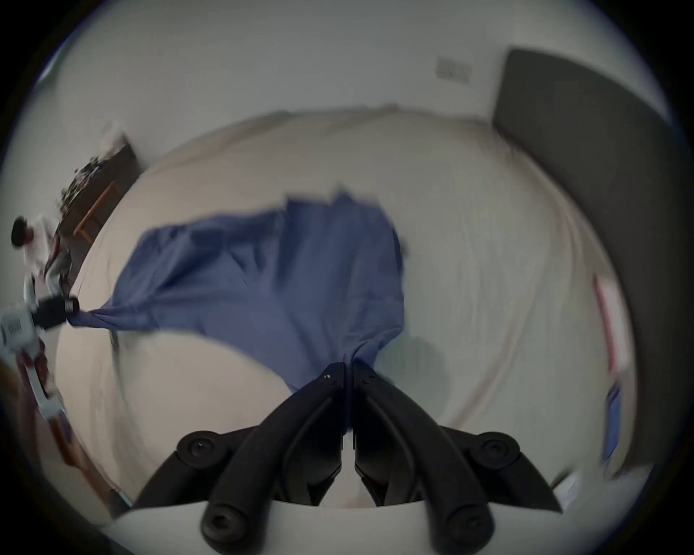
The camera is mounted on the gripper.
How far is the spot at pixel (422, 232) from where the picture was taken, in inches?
approximately 11.0 in
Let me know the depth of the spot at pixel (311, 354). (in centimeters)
approximately 18.7 cm
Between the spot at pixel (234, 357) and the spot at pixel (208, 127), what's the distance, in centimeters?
approximately 124.0 cm
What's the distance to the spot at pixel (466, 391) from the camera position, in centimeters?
approximately 16.9 cm
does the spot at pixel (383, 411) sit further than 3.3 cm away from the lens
yes
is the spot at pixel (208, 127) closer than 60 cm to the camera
no
